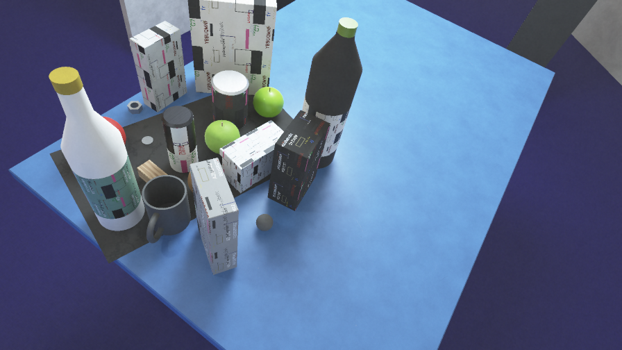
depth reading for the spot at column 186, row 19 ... 217.3 cm
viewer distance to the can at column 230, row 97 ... 75.5 cm
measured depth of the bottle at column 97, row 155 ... 51.3 cm
